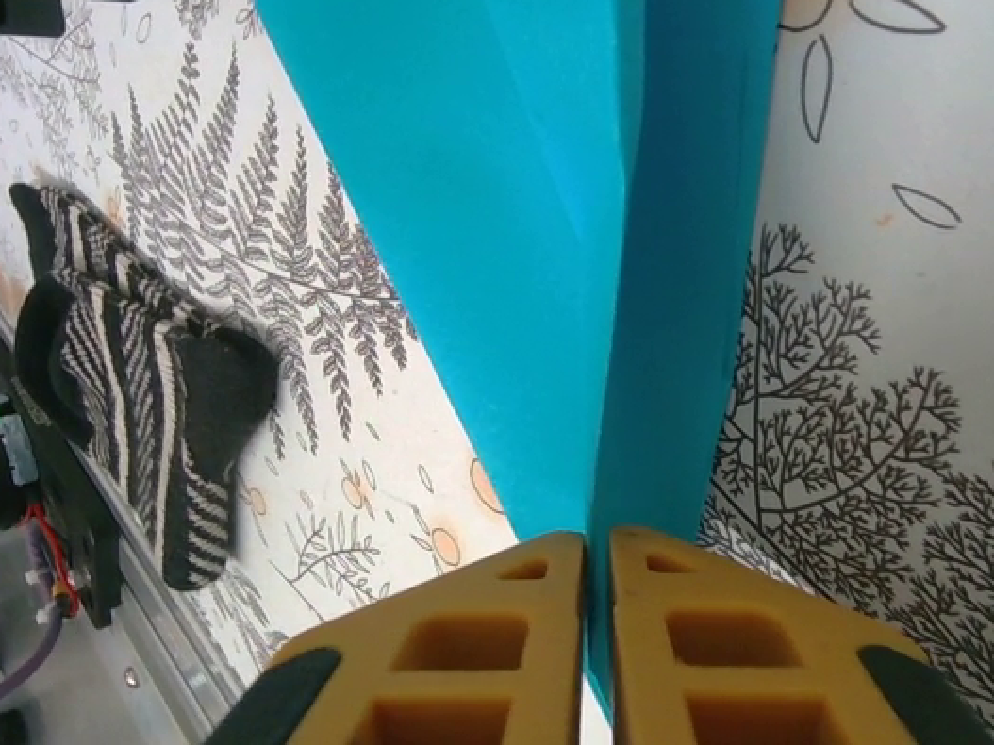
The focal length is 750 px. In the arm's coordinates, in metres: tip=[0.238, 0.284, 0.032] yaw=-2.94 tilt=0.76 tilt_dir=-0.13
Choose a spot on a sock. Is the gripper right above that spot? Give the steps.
Sock: at (172, 400)
Where the gripper would land: (683, 509)
Gap right in the picture ≈ -0.161 m
Gap up in the picture ≈ -0.021 m, after correcting for the viewing angle (in raw pixels, the point is above the landing spot)
Picture right, in the arm's axes = (cos(yaw), sin(yaw)) = (cos(-2.94), sin(-2.94)) = (-0.980, -0.200)
Picture up, in the arm's axes = (-sin(yaw), cos(yaw)) = (0.200, -0.980)
Move = gap right · picture right + gap up · picture up = -0.161 · (-0.980, -0.200) + (-0.021) · (0.200, -0.980) = (0.154, 0.053) m
New position = tip + move = (0.238, 0.284) + (0.154, 0.053) = (0.392, 0.337) m
Distance to move = √(0.154² + 0.053²) = 0.163 m
Lined up (within 0.02 m)? 0.163 ≥ 0.02, so no
